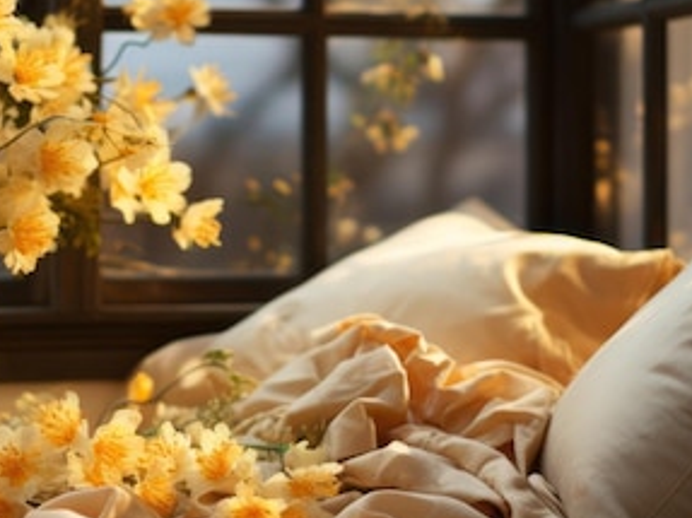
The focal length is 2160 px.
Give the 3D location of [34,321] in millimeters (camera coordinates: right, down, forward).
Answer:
(-575, 116, 3986)

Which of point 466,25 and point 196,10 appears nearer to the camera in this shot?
point 196,10

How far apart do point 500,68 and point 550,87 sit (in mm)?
108

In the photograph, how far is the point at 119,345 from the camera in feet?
13.3

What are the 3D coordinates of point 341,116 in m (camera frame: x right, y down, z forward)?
(-0.01, -0.28, 4.24)

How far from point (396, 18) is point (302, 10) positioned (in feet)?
0.61

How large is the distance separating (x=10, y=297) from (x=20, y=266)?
1064 mm

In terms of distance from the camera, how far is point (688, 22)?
3790 millimetres

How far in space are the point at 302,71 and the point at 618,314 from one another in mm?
1056

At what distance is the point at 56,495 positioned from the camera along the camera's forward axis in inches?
113

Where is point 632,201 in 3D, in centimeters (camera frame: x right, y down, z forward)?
(53, -11, 402)

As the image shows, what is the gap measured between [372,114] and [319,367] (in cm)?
107

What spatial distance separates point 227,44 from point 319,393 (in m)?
1.25

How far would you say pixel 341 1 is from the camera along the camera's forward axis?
4234mm

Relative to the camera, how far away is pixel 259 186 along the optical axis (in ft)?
13.8

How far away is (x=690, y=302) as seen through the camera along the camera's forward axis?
2705 millimetres

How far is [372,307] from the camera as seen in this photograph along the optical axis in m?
3.60

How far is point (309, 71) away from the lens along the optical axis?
13.8 feet

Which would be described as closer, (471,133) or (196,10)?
(196,10)

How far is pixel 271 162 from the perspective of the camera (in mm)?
4210

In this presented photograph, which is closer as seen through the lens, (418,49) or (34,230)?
(34,230)
